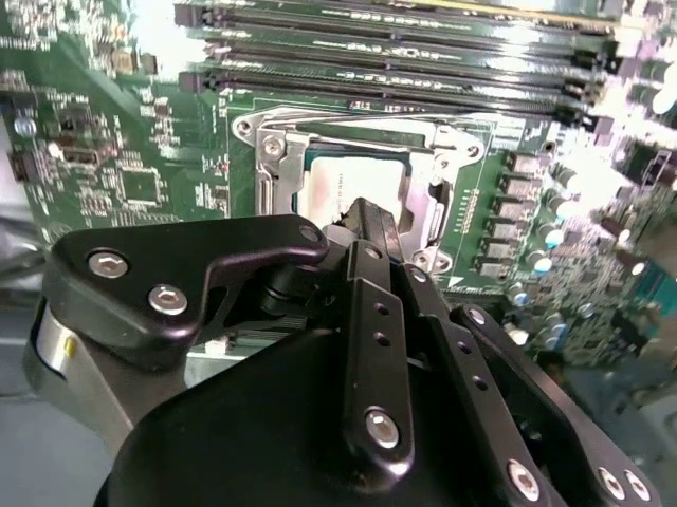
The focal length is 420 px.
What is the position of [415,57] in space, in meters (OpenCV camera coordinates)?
(0.029, -0.071, 0.155)

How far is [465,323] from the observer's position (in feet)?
0.386

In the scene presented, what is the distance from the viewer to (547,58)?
0.508 feet

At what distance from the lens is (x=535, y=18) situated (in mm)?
148

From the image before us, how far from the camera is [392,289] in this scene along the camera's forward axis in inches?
4.87

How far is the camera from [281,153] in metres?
0.169

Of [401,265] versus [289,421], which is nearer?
[289,421]

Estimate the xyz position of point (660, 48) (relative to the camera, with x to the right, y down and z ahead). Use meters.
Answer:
(0.121, -0.076, 0.156)

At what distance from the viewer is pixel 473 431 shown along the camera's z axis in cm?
7.3

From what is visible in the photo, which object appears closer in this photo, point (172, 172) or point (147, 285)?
point (147, 285)

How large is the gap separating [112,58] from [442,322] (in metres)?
0.152

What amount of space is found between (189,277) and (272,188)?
10.2 cm

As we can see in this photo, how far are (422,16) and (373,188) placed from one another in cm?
6.5

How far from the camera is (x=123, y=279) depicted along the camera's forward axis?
0.072 meters

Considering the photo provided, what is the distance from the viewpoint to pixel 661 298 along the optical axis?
8.07 inches

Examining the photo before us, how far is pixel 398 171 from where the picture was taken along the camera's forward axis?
171 mm

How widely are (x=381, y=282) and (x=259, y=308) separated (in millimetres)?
33

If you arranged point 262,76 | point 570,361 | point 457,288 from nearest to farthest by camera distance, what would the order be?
1. point 262,76
2. point 457,288
3. point 570,361

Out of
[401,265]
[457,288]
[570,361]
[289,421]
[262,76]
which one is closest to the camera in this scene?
[289,421]

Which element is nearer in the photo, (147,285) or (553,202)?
(147,285)

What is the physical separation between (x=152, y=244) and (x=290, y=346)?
0.034 metres

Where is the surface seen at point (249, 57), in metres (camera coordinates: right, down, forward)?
(-0.032, -0.071, 0.153)

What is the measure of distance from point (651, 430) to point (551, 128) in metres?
0.139
